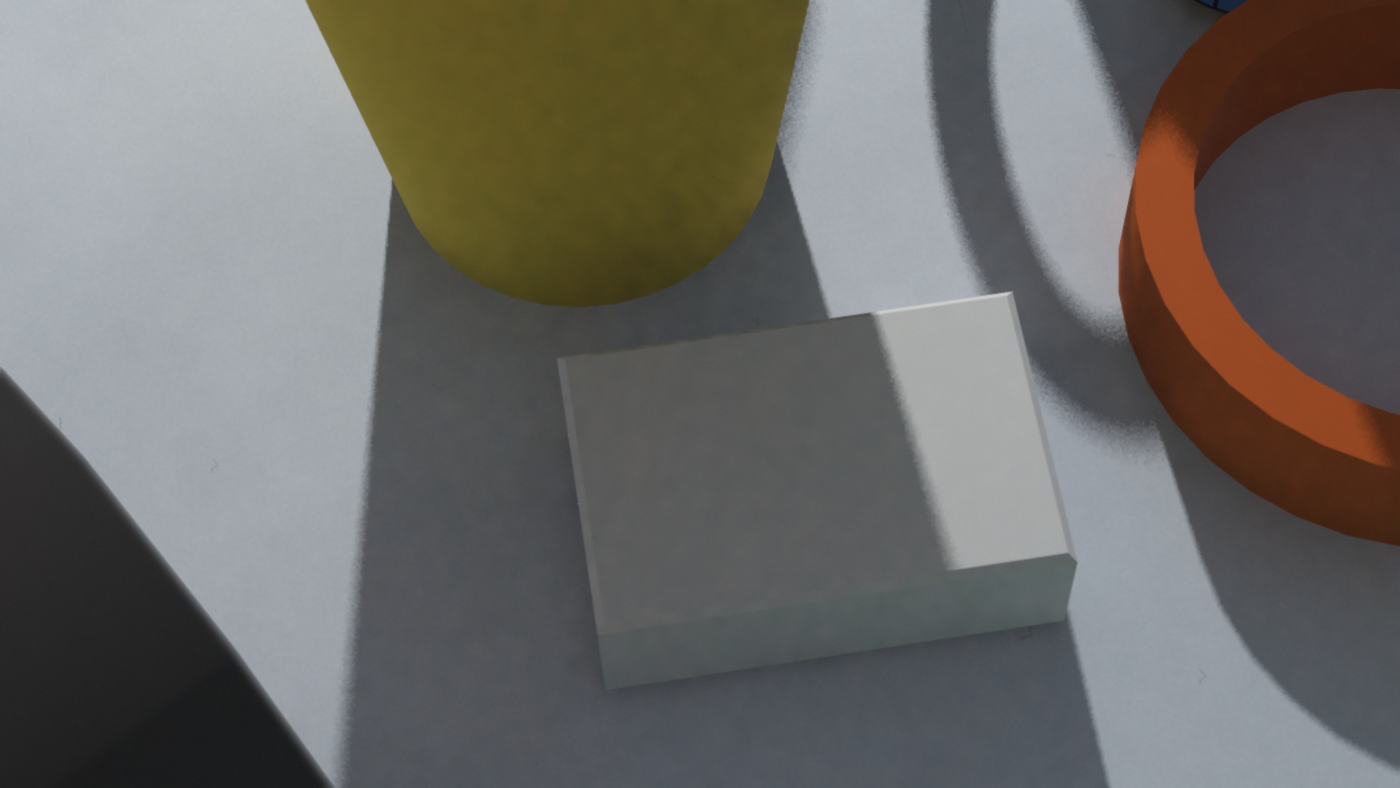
Q1. Estimate how far pixel x=35, y=755 lies from the block seen at x=815, y=490 in the physical scene. In centimetres, please.
A1. 21.0

Q2. Estimate how far pixel x=826, y=255 lies from pixel x=541, y=295 in the physical scene. In centimetres, please.
A2. 4.7

Q3. Estimate how far pixel x=559, y=118 lies from pixel x=924, y=73 in the physical scene. In centimetres, please.
A3. 10.2

Q4. Estimate how far pixel x=94, y=670 lies from pixel x=366, y=152 in the physical scene. In centimetres, please.
A4. 26.2

Q5. Depth reading at pixel x=826, y=255 in centimetres?
A5. 44.7

Q6. Order pixel x=559, y=118 and pixel x=94, y=670 by distance to the camera: which is closest?
A6. pixel x=94, y=670

